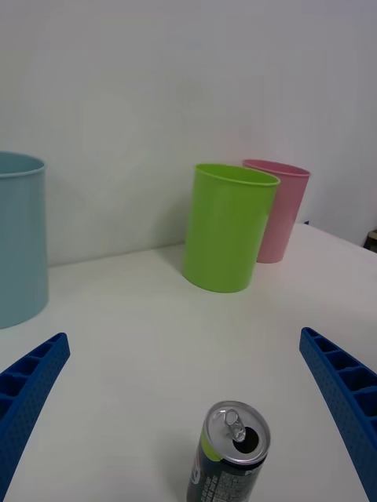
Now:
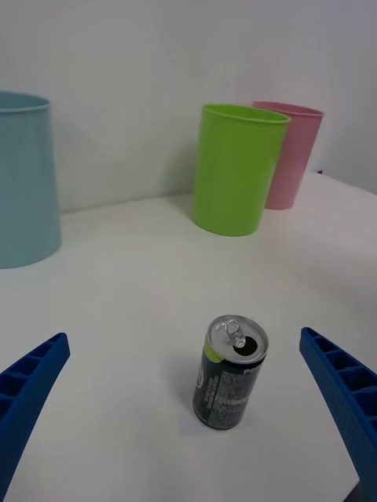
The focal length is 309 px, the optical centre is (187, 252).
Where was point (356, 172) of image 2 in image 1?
[341, 222]
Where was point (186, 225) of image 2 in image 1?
[177, 280]
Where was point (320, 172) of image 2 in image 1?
[306, 222]
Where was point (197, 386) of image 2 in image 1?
[192, 480]
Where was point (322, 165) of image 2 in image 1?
[308, 216]
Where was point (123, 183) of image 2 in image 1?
[115, 236]
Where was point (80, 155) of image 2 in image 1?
[72, 210]
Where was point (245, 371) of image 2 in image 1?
[247, 472]
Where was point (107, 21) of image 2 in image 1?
[106, 88]
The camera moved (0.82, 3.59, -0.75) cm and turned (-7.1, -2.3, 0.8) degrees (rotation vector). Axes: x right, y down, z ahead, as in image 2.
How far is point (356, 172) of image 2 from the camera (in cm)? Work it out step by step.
In image 1: (341, 222)
Lens distortion: small
Corrected for the turn = (341, 222) rotated by (7.1, 2.3, -0.8) degrees = (360, 179)
Disparity in y = 179 - 172 = 7 px, too small to triangulate
Depth ≈ 119.9 cm
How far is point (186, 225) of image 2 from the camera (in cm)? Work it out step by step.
In image 1: (177, 280)
Lens distortion: small
Corrected for the turn = (177, 280) rotated by (7.1, 2.3, -0.8) degrees = (190, 242)
Disparity in y = 242 - 225 = 17 px
Pixels from centre = 242 - 252 = -10 px
Depth = (focal length · move down - pixels from centre · move ahead) / disparity = (309 · 3.59 - (-10) · (-0.75)) / 17 = (1109.31 - 7.5) / 17 = 1101.81 / 17 = 64.8 cm
